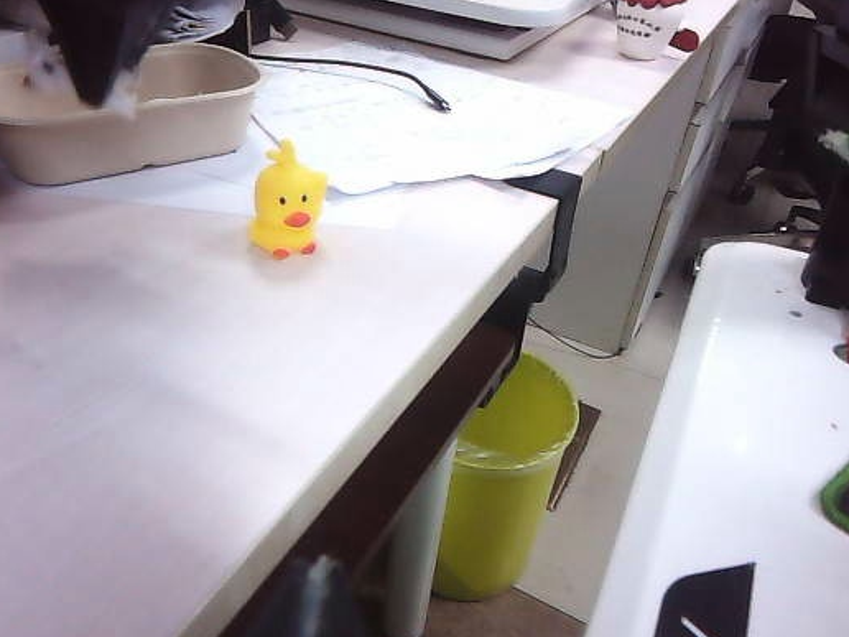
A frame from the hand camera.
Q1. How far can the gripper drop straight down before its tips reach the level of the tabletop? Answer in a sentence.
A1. The tips are 13 centimeters up.

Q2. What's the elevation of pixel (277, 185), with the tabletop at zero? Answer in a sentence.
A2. Its height is 4 centimeters.

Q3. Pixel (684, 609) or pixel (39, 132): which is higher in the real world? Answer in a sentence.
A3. Pixel (39, 132) is higher.

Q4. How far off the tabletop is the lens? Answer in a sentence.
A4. It's 22 centimeters up.

